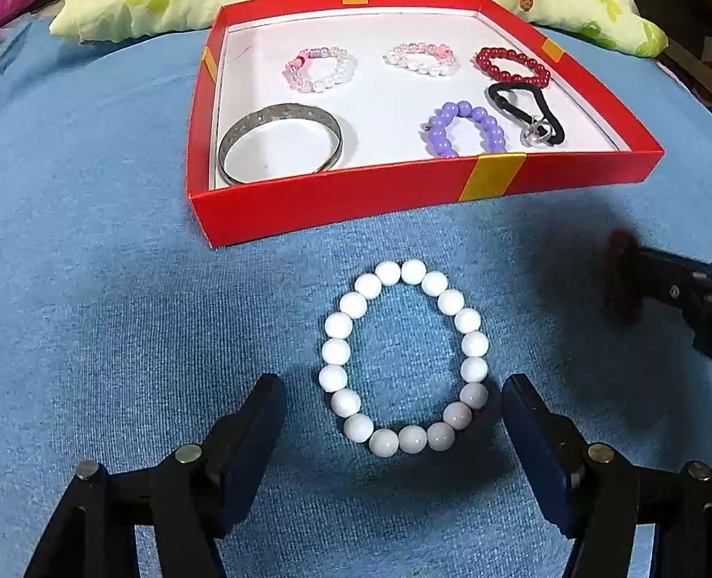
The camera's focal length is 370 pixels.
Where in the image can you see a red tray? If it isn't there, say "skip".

column 367, row 198

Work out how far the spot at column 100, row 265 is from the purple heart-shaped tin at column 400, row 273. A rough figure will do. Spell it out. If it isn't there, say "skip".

skip

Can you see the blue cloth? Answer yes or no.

Yes

